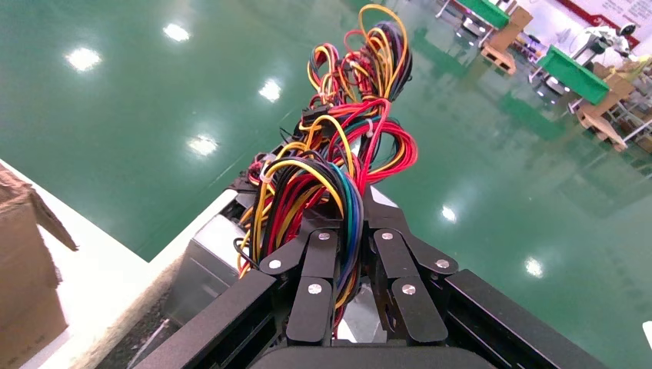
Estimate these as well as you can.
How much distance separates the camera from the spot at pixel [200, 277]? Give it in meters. 0.29
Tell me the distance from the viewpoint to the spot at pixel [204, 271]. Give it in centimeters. 28
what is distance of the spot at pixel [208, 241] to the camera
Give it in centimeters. 27
